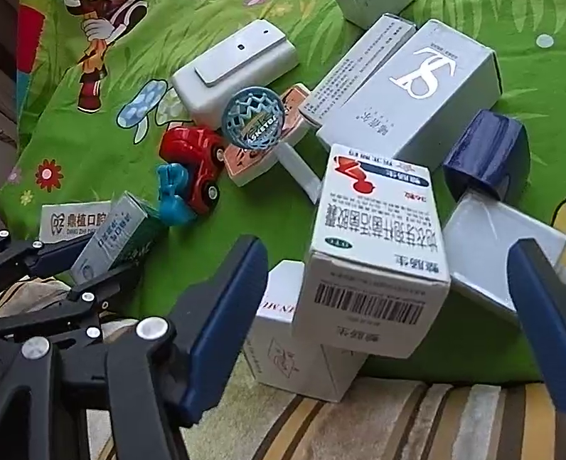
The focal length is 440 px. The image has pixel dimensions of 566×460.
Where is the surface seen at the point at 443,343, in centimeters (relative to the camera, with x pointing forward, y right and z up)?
(17.4, 6.5, -5.1)

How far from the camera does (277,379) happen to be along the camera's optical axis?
172mm

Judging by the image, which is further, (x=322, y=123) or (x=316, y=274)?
(x=322, y=123)

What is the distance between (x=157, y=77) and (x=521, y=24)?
28.9cm

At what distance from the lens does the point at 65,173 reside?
1.166 ft

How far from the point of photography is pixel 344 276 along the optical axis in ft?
0.384

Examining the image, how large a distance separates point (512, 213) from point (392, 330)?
0.196 ft

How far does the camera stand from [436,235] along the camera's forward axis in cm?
13.0

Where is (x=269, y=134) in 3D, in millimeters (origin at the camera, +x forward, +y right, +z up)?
(223, -8, 48)

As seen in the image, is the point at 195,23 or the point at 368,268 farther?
the point at 195,23

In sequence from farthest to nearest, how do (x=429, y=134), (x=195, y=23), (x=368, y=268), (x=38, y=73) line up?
1. (x=38, y=73)
2. (x=195, y=23)
3. (x=429, y=134)
4. (x=368, y=268)

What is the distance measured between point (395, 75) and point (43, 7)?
41.8cm

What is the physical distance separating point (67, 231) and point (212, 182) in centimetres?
13.0

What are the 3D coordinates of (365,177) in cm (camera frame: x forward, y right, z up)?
(14.8, 2.8, 1.8)

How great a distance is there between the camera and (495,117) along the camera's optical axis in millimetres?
143

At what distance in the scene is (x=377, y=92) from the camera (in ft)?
0.624

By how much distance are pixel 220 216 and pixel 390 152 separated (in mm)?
121

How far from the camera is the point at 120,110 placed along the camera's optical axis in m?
0.353

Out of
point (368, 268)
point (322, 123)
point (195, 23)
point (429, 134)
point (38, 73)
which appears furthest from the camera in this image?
point (38, 73)

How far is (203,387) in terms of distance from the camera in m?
0.083

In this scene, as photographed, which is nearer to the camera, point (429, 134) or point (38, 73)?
point (429, 134)

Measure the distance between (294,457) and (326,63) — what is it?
0.733 ft

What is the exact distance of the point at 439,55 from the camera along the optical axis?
178 millimetres
